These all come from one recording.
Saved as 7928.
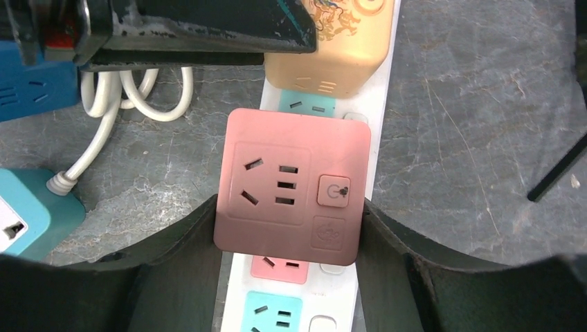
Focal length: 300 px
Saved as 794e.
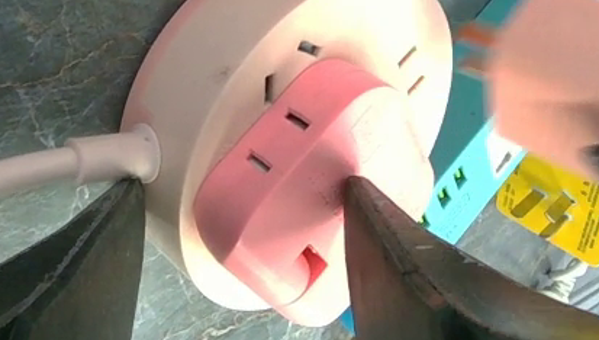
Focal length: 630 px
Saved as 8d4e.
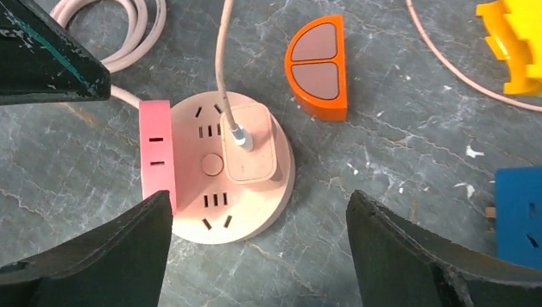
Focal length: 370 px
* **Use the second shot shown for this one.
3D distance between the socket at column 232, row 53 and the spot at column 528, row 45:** 2.5 inches
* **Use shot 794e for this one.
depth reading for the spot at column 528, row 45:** 5.4 inches
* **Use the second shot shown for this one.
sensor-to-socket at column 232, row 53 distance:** 5.2 inches
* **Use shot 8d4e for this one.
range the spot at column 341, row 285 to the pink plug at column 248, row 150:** 4.5 inches
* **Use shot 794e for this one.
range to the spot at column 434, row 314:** 3.0 inches
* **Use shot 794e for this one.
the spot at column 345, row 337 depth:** 12.2 inches
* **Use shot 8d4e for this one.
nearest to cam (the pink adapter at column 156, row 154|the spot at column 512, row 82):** the pink adapter at column 156, row 154
